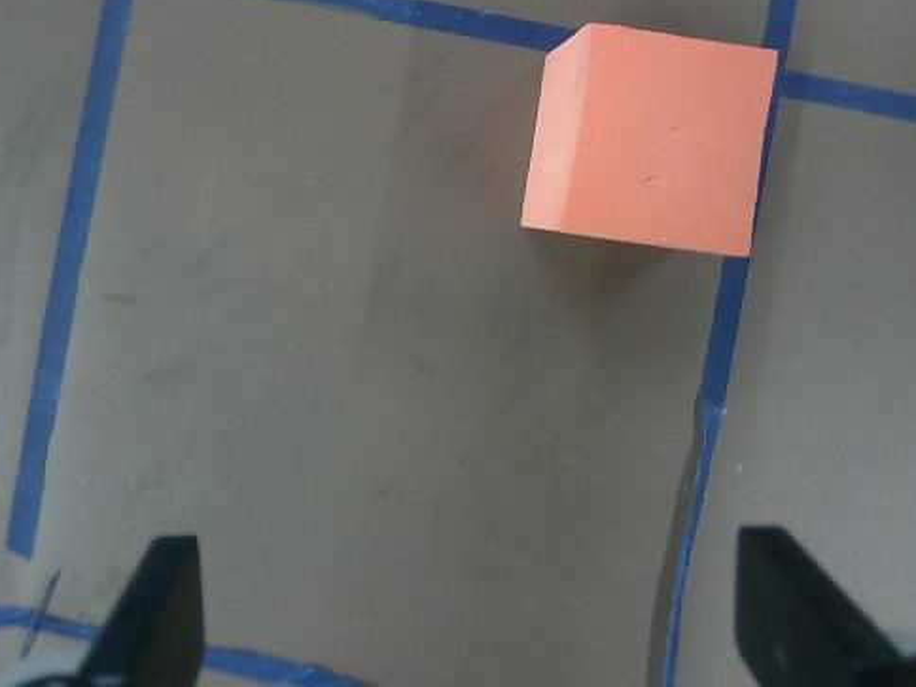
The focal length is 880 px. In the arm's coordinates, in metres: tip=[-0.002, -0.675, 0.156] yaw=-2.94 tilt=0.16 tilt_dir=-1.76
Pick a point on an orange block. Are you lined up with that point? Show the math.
Orange block: at (648, 146)
Spot straight below the gripper: (409, 416)
Offset right in the image ~ 0.069 m
Offset up in the image ~ 0.087 m
Image right, in the arm's axes = (cos(yaw), sin(yaw)) = (cos(-2.94), sin(-2.94)) = (-0.980, -0.200)
Image up, in the arm's axes = (-sin(yaw), cos(yaw)) = (0.200, -0.980)
Move = offset right * image right + offset up * image up = 0.069 * (-0.980, -0.200) + 0.087 * (0.200, -0.980) = (-0.050, -0.099) m
Goal = tip + move = (-0.002, -0.675) + (-0.050, -0.099) = (-0.052, -0.774) m
Length of the move = sqrt((-0.050)**2 + (-0.099)**2) = 0.111 m
Lined up (within 0.02 m)? 0.111 >= 0.02, so no
